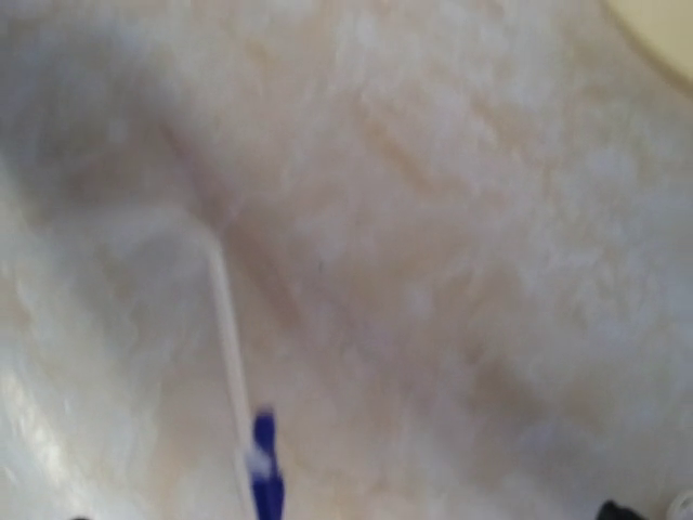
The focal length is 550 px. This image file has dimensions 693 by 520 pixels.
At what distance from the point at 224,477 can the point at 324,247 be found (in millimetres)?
109

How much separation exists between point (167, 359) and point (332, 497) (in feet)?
0.304

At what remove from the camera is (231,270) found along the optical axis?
247mm

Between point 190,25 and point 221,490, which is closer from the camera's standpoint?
point 221,490

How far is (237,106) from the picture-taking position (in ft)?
0.897

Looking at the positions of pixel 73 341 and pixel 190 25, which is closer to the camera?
pixel 73 341

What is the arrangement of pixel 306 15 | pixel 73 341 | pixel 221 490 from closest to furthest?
pixel 221 490, pixel 73 341, pixel 306 15

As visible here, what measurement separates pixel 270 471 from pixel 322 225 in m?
0.110

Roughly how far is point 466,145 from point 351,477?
162 millimetres

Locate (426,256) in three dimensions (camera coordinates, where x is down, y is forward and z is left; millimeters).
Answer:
(-2, 246, -38)

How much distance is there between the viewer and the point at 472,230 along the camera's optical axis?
0.818ft

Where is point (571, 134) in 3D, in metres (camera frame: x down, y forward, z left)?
(-0.063, 0.263, -0.116)

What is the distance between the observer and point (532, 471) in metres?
0.216

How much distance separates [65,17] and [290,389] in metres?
0.259

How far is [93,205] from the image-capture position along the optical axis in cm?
25.9

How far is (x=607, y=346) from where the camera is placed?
23.1cm

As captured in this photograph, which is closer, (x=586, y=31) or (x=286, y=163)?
(x=286, y=163)

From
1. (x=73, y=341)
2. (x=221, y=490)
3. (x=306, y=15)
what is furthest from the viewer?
(x=306, y=15)

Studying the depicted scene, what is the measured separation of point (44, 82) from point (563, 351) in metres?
0.306

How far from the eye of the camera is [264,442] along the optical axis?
0.223 meters

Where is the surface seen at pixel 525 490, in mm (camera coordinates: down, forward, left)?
(96, 214, -77)

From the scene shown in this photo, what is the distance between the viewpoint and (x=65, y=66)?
0.941 feet

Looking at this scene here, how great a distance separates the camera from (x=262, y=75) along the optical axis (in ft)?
0.915
